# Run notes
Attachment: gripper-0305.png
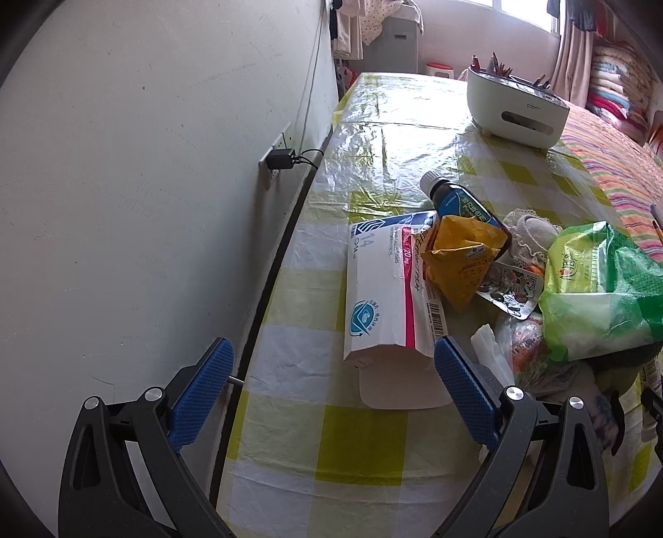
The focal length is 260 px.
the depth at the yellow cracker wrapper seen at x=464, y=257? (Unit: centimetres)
14.8
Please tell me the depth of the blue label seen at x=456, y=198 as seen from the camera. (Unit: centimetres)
20.6
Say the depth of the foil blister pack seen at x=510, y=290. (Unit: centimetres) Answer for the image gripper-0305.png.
16.5
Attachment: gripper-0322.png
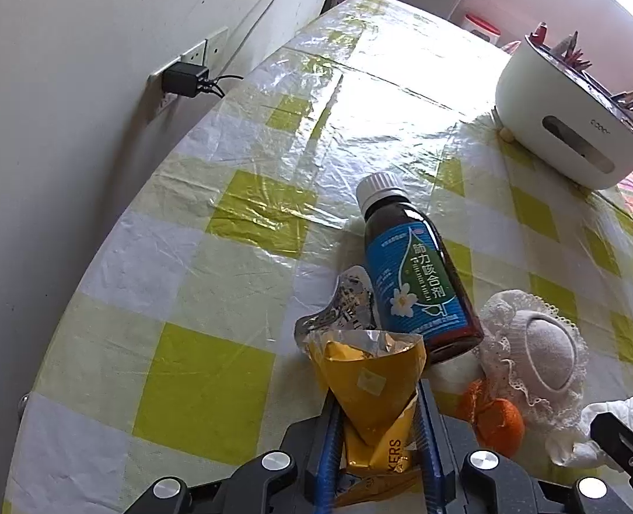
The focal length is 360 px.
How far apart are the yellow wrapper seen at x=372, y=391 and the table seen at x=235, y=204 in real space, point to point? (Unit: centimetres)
15.3
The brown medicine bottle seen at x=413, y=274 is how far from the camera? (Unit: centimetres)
16.4
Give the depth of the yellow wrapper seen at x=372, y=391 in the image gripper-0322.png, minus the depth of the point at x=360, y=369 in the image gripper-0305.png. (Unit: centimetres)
-7.9
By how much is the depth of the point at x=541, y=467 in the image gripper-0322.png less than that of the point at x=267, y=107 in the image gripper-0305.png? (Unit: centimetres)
39.4
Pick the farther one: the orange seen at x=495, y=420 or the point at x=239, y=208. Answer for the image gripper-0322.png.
point at x=239, y=208
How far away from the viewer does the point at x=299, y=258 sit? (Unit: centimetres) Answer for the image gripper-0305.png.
23.3
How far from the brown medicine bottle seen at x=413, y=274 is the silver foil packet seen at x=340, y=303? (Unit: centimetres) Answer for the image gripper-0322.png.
3.8
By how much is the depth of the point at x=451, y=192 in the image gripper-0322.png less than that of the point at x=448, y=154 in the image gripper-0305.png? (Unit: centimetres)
5.0
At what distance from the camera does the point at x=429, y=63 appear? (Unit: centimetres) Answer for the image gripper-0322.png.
44.9
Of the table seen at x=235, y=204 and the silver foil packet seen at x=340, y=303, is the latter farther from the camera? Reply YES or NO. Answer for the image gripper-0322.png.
NO.
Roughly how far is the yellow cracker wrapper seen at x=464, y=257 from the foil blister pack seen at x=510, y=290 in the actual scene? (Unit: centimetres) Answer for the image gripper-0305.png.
6.2
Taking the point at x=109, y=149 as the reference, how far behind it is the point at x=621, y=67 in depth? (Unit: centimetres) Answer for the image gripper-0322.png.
122.4
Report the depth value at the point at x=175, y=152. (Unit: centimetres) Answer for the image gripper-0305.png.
30.0
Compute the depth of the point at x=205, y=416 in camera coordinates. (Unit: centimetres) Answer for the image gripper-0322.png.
14.1
